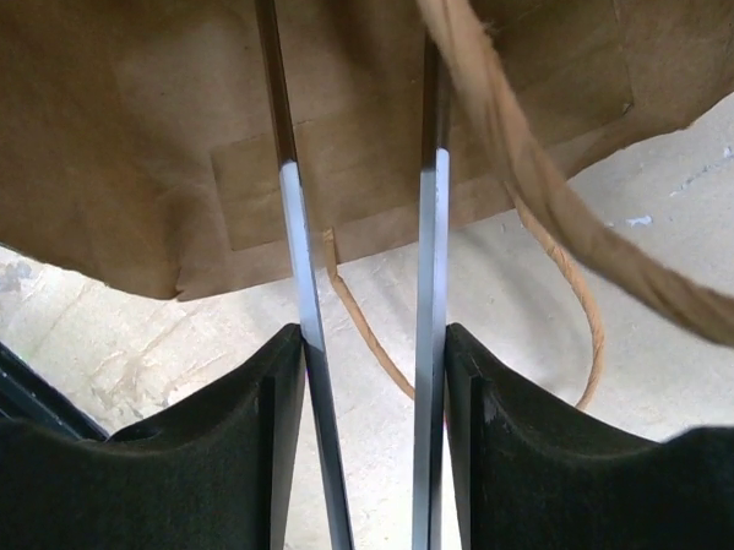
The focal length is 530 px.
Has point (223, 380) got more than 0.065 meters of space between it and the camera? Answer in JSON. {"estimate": true}
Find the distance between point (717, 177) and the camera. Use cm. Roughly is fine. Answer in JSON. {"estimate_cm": 18}
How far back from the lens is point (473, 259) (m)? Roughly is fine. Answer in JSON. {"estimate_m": 0.21}
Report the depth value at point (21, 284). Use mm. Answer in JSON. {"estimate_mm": 274}
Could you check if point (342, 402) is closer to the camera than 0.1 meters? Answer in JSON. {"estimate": false}
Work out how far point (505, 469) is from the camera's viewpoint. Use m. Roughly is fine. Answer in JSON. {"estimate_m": 0.08}
